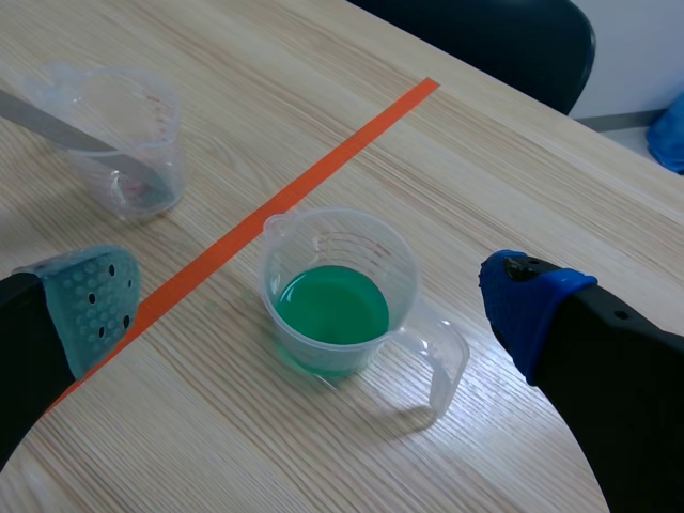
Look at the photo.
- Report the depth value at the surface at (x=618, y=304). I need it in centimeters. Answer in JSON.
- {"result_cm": 7.8}
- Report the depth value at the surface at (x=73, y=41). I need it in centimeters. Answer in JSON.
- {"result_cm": 45.7}
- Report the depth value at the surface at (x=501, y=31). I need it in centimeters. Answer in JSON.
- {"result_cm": 51.8}
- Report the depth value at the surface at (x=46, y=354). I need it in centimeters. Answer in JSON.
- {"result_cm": 8.2}
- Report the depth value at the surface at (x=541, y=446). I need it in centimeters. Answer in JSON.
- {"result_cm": 28.4}
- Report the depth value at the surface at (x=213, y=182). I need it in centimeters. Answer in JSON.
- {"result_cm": 37.5}
